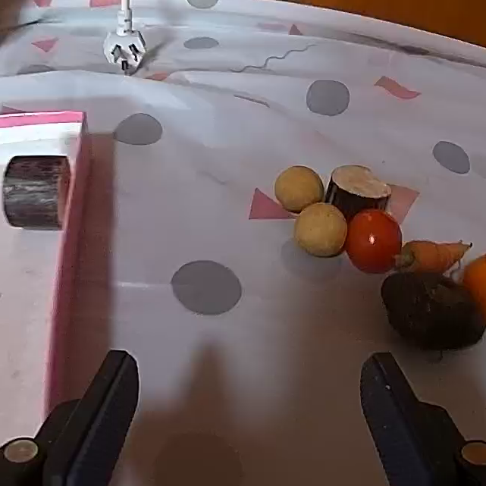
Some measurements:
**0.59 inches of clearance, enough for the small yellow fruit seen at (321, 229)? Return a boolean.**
False

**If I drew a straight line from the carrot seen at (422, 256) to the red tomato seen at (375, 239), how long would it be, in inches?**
About 1.0 inches

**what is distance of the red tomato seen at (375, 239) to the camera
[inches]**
About 8.4 inches

